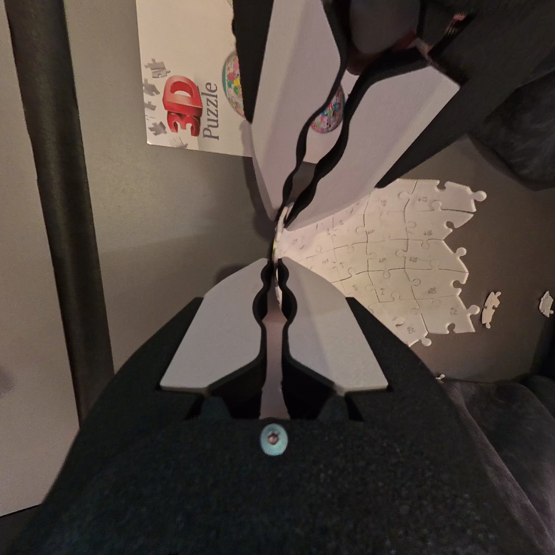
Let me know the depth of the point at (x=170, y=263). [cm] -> about 16 centimetres
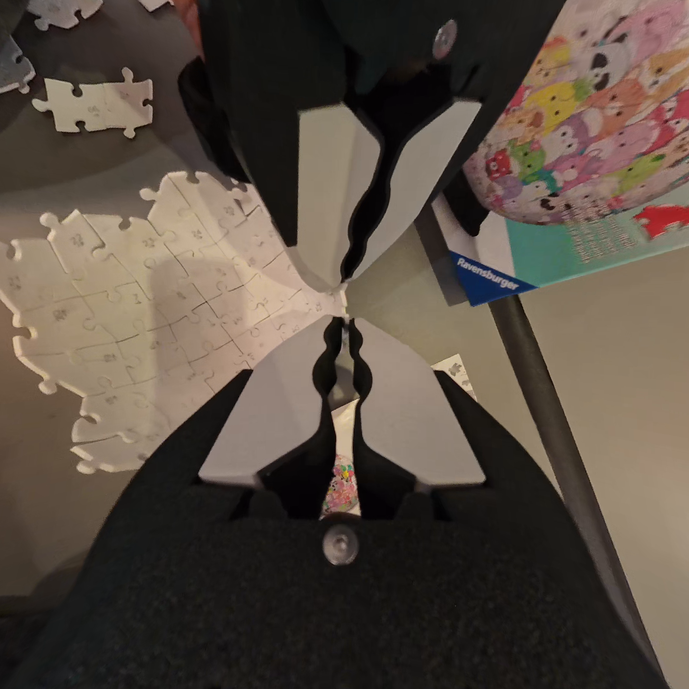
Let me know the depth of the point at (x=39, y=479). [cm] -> about 18 centimetres
